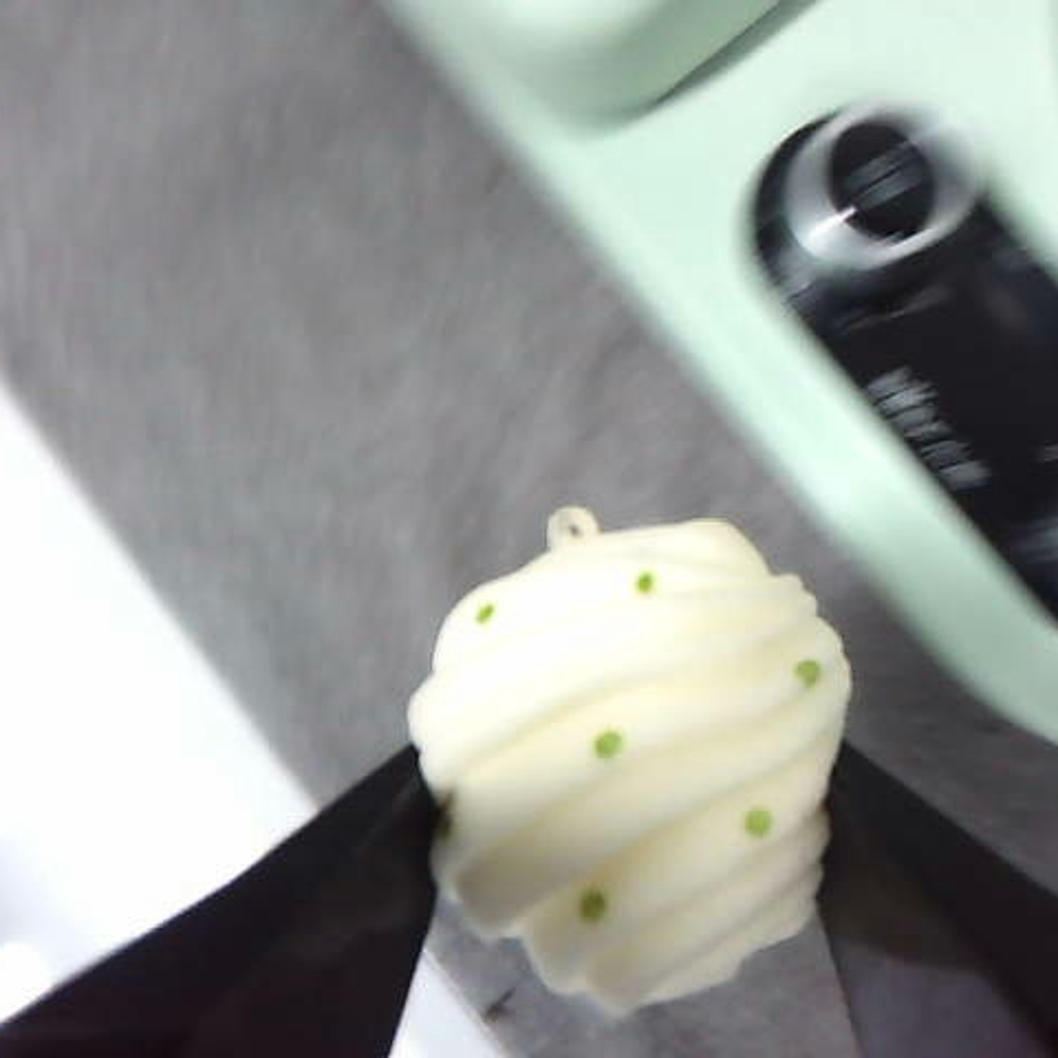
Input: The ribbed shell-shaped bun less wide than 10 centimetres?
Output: Yes
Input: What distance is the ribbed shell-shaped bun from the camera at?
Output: 11 centimetres
